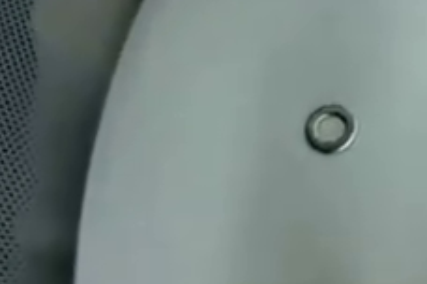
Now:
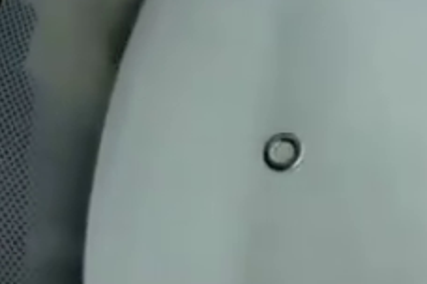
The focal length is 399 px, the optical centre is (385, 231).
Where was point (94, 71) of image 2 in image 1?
[105, 34]
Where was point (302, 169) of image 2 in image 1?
[353, 149]
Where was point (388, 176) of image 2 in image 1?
out of view
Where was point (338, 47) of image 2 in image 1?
[399, 9]
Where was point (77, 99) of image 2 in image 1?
[83, 64]
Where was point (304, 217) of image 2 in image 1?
[355, 213]
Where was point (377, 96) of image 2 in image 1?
out of view
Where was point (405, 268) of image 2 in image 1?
out of view
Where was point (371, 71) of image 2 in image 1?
out of view
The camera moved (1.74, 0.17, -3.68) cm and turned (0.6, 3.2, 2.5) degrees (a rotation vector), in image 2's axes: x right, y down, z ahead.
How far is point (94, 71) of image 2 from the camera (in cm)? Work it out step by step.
Same point in image 1: (105, 34)
Lens distortion: too large to triangulate
Depth ≈ 18.4 cm
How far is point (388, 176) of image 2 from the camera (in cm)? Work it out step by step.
Same point in image 1: out of view, so can't triangulate
Depth ≈ 17.4 cm
